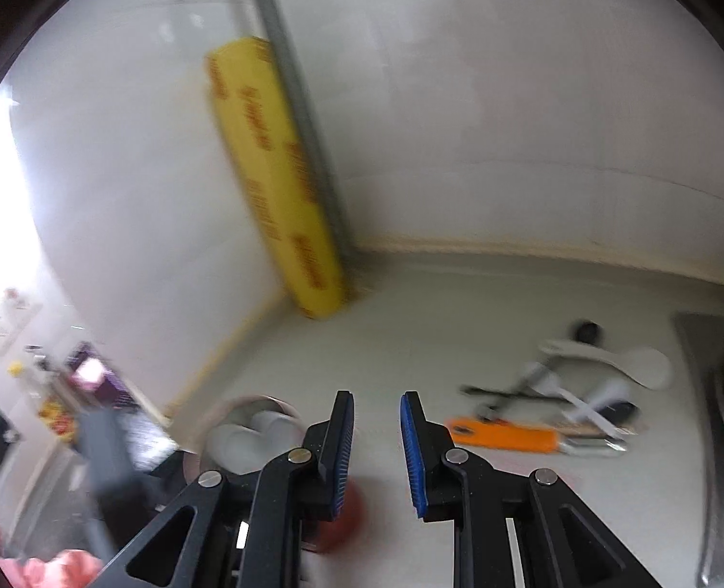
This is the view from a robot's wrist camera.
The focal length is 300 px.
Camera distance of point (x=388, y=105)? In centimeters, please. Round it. 39 cm.
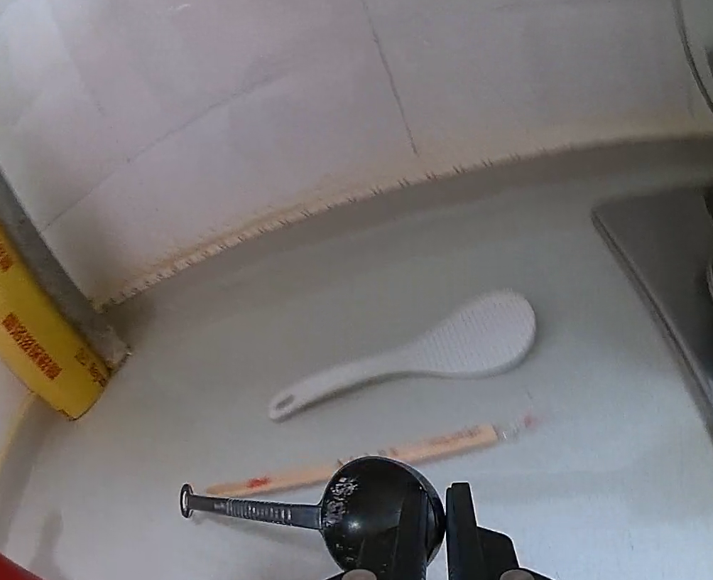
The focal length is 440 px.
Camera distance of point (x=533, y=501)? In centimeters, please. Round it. 18 cm.
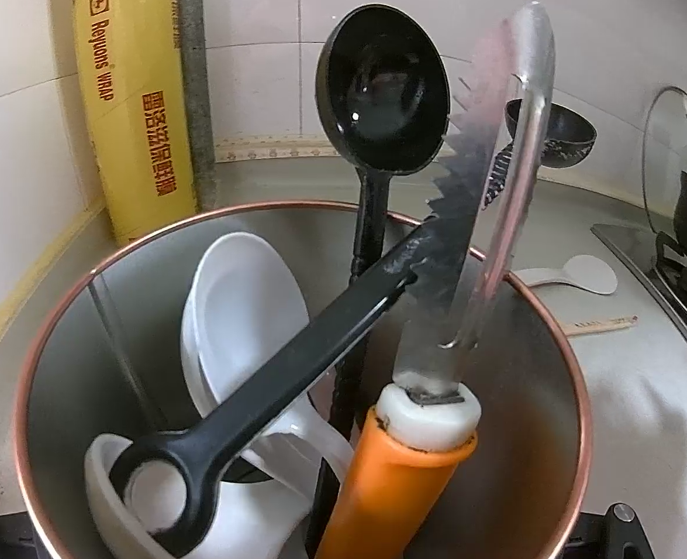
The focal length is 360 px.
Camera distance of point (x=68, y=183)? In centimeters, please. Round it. 25 cm.
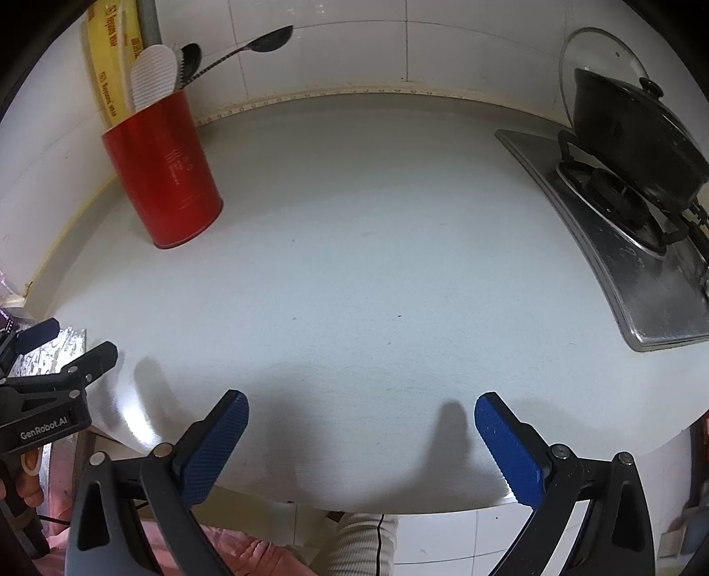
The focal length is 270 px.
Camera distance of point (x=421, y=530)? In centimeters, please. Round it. 59 cm.
